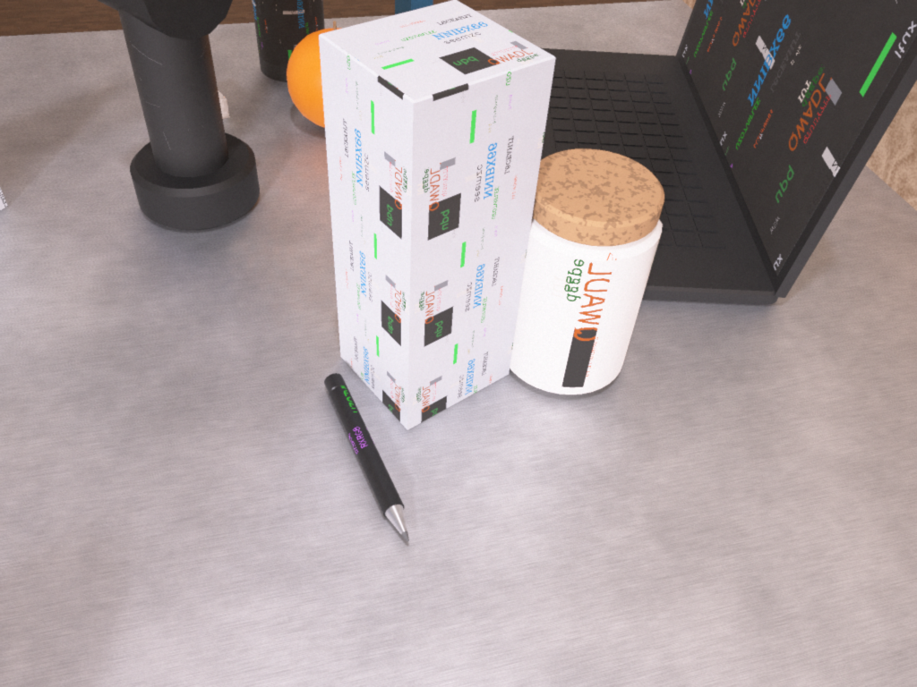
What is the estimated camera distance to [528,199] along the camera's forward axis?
1.285 feet

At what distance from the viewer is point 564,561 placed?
0.397 meters

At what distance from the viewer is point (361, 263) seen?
40.7 cm

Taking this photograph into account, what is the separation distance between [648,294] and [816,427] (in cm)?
13.4

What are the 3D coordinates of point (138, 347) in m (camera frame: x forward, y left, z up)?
(0.484, 0.194, -0.002)

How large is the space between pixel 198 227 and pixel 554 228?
28.5 cm

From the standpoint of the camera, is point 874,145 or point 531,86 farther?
point 874,145

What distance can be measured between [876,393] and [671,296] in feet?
0.452

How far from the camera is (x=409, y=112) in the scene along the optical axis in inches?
12.31

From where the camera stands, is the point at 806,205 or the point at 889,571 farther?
the point at 806,205

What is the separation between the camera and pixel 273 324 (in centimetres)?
50.5

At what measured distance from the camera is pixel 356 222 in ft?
1.284

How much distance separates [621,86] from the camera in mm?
732

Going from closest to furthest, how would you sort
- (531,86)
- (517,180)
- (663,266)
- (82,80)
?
(531,86) → (517,180) → (663,266) → (82,80)

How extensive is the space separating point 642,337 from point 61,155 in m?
0.466

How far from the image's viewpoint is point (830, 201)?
1.585ft

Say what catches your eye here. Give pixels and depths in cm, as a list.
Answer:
- marker [367,453]: 42.4 cm

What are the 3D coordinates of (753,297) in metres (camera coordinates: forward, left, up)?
(0.538, -0.199, 0.031)
